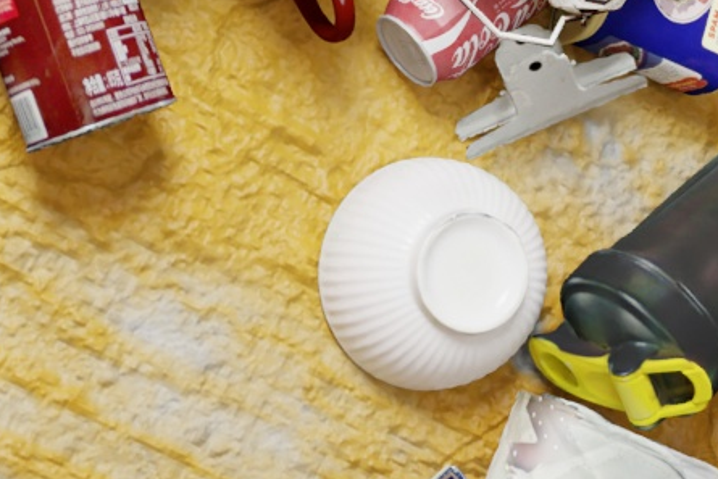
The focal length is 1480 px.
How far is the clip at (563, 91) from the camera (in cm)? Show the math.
Edge pixels: (455, 133), (635, 57)
Physical size ≈ 9.8 cm
Size in pixels = √((635 − 455)² + (133 − 57)²) = 195 px
Depth = focal length × physical size ÷ size in pixels = 1480 × 9.8 ÷ 195 = 74.4 cm
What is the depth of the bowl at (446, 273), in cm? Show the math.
Edge pixels: (432, 157), (432, 391)
Physical size ≈ 11.5 cm
Size in pixels = 391 − 157 = 234 px
Depth = focal length × physical size ÷ size in pixels = 1480 × 11.5 ÷ 234 = 72.7 cm
